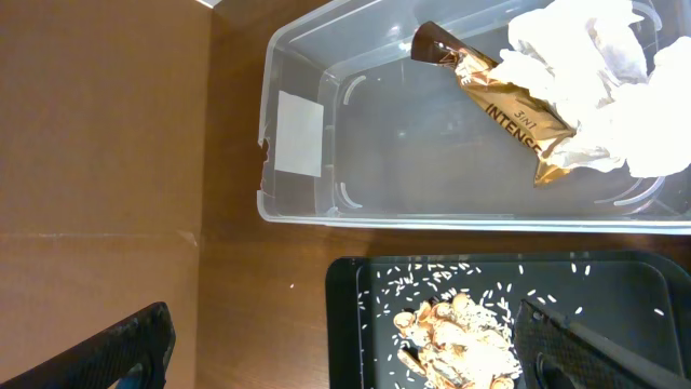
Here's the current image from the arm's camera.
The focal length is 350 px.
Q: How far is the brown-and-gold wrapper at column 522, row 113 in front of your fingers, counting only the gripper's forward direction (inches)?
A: 7.4 in
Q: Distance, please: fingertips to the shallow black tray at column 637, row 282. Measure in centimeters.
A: 24.0 cm
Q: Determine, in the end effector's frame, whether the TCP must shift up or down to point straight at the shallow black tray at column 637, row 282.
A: Down
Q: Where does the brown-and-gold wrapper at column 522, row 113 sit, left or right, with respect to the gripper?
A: Right
